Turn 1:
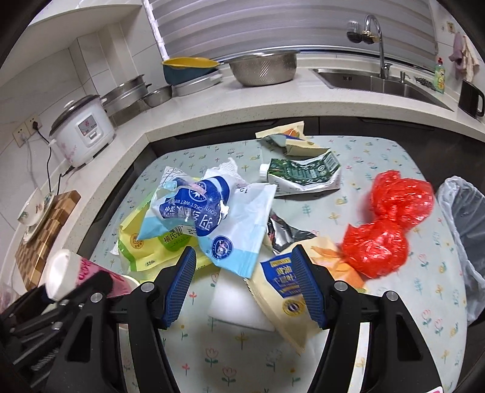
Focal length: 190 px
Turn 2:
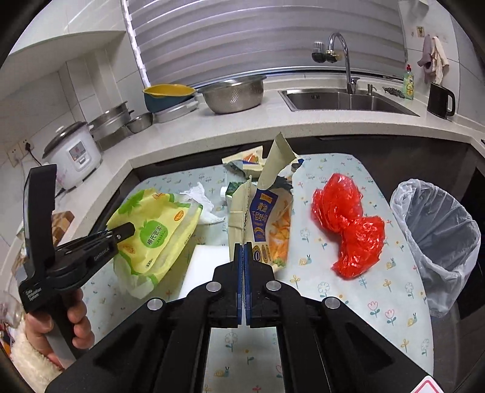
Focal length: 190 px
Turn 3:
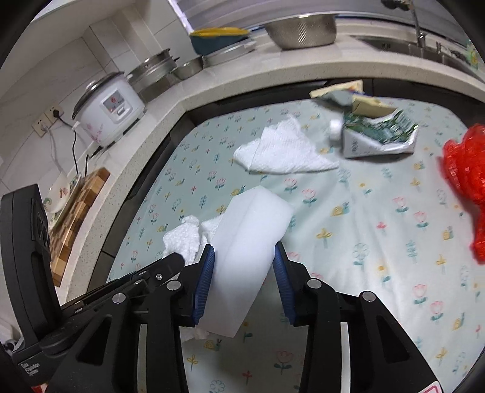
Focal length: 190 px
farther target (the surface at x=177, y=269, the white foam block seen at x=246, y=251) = The surface at x=177, y=269.
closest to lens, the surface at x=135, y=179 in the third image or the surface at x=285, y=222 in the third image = The surface at x=285, y=222 in the third image.
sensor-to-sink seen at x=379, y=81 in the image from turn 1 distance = 0.580 m.
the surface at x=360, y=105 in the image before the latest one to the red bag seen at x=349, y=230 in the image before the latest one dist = 0.898 m.
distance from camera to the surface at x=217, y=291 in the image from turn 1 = 0.180 m.
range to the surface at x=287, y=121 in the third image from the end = 0.426 m.
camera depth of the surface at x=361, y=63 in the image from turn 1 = 0.610 m.
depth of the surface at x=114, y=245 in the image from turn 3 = 0.301 m.
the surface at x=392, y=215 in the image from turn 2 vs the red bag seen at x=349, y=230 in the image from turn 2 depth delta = 0.040 m.
